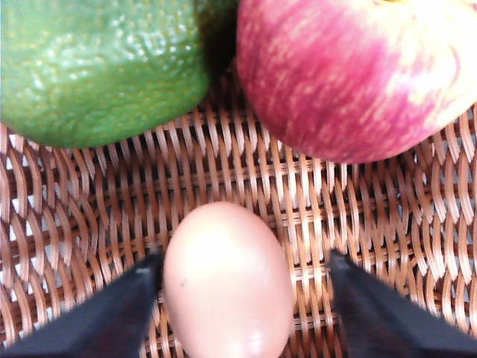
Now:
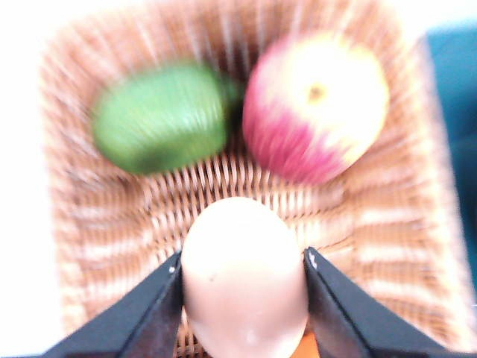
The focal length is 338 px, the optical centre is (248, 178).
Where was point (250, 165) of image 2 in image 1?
[251, 128]
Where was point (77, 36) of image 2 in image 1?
out of view
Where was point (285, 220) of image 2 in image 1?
[306, 211]
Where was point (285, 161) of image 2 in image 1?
[322, 125]
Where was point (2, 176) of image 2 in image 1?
out of view
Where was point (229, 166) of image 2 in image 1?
[217, 130]
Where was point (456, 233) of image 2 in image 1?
out of view
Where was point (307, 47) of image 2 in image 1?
out of view
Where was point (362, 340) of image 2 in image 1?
on the gripper
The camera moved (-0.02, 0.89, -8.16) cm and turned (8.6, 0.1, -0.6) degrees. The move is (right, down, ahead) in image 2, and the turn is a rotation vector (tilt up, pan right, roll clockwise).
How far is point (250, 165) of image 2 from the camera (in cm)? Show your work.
In image 1: (251, 128)
Lens distortion: small
With the camera's turn undone = (251, 128) rotated by (-8.6, -0.1, 0.6) degrees = (251, 179)
Shift in y = 179 - 165 = 14 px
Pixels from centre = 179 - 178 = 1 px
Depth = (focal length * move down - pixels from centre * move ahead) / shift = (338 * 0.89 - 1 * (-8.16)) / 14 = (300.82 - (-8.16)) / 14 = 308.98 / 14 = 22.1 cm
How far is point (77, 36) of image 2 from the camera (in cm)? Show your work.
In image 1: out of view, so can't triangulate
Depth by eye ≈ 17.9 cm
